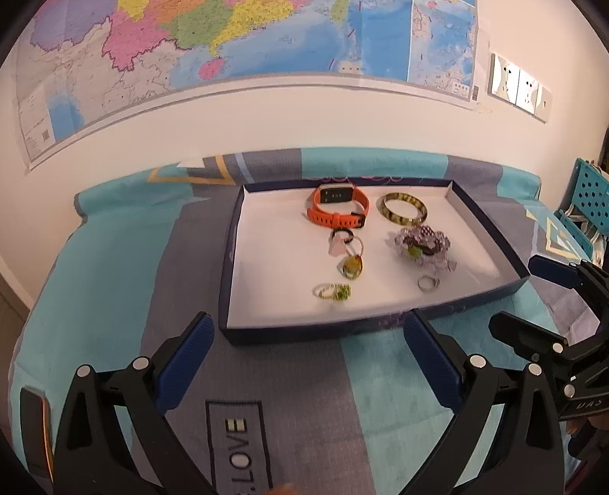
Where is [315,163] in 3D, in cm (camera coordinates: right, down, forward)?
(1.6, -12.0, 32.1)

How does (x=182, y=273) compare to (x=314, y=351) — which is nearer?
(x=314, y=351)

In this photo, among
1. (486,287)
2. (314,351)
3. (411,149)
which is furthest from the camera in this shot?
(411,149)

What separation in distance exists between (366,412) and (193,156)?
0.374 meters

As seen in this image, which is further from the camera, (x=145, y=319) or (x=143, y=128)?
(x=143, y=128)

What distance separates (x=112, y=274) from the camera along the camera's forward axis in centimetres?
20.7

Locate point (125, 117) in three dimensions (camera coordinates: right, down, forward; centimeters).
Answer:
(-27.6, -19.8, 24.4)

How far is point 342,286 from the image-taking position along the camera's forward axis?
0.196 metres

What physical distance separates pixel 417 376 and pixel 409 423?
37 millimetres

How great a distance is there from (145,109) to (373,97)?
336 mm

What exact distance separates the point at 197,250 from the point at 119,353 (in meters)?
0.135

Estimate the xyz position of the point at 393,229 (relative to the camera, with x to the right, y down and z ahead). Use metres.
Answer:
(0.100, -0.020, 0.254)

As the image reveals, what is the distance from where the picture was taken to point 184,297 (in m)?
0.191

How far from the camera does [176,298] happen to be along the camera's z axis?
0.626 feet

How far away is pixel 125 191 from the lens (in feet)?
0.983

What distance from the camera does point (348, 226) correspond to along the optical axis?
0.249 metres

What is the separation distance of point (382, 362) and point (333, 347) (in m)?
0.039

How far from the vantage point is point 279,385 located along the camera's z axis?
0.142m

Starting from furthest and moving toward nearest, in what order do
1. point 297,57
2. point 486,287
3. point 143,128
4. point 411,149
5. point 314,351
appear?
point 411,149 > point 143,128 > point 297,57 > point 486,287 > point 314,351

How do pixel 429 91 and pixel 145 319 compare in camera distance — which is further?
pixel 429 91

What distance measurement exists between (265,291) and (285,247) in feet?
0.176

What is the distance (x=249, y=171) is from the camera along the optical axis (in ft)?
1.050

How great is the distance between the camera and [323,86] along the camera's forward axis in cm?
26.8
